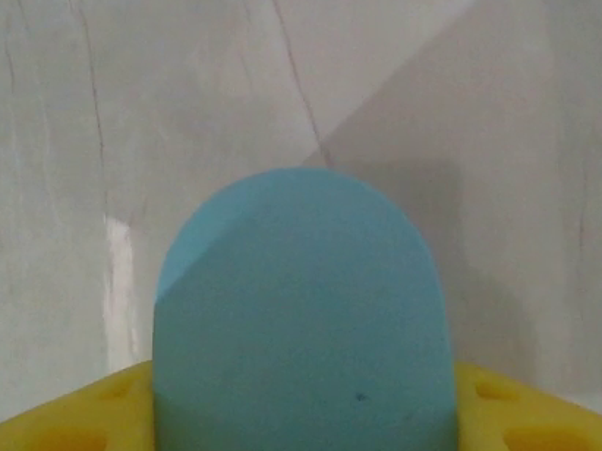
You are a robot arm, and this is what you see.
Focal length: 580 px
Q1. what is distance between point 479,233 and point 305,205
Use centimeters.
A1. 3.8 cm

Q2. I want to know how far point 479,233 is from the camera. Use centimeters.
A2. 9.9 cm

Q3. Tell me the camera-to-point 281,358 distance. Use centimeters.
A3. 7.5 cm

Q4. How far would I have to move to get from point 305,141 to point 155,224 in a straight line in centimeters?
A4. 3.2 cm

